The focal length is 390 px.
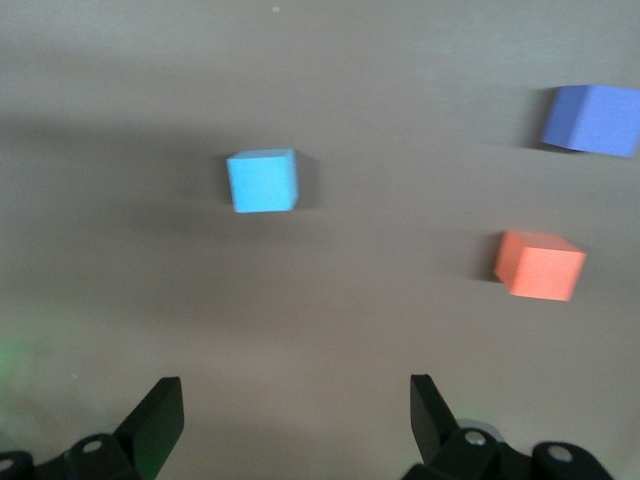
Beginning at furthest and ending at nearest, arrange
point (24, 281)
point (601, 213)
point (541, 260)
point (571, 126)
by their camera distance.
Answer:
point (24, 281) → point (601, 213) → point (541, 260) → point (571, 126)

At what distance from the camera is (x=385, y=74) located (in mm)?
423

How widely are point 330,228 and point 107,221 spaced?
29.4 cm

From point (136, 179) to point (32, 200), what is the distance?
0.491 ft

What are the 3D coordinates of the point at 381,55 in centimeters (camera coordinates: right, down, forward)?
(6.4, -20.1, 41.6)

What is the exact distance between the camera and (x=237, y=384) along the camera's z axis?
1.931 feet

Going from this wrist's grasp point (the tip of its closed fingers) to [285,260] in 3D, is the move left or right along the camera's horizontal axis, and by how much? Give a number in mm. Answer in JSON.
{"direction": "left", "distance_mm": 38}

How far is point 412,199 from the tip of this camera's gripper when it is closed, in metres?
0.348

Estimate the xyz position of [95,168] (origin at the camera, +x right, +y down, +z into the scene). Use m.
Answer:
(-0.285, -0.092, 0.482)

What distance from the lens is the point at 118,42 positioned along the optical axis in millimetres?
428

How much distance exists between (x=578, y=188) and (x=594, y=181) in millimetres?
18

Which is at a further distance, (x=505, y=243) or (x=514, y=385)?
(x=514, y=385)

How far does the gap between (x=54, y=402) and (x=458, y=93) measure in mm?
756

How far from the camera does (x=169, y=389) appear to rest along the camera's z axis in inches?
5.39

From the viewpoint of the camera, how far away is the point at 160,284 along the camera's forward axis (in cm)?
53.5

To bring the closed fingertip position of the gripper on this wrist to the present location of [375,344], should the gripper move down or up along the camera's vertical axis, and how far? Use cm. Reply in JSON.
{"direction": "down", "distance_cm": 8.6}

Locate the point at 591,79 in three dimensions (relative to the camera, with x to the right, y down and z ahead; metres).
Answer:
(0.287, -0.173, 0.409)

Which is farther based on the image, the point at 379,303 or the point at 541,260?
the point at 379,303

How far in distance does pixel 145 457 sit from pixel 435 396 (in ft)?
0.309

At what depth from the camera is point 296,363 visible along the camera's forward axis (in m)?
0.568

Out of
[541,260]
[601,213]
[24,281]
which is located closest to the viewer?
[541,260]

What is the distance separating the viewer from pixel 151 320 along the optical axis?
1.826ft

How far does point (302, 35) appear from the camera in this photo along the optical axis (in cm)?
41.4

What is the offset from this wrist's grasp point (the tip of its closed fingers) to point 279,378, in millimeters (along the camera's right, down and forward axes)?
(-54, 146, 416)

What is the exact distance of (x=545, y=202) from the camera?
0.460m

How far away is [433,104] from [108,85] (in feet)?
1.227

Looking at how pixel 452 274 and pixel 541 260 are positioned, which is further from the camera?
pixel 452 274
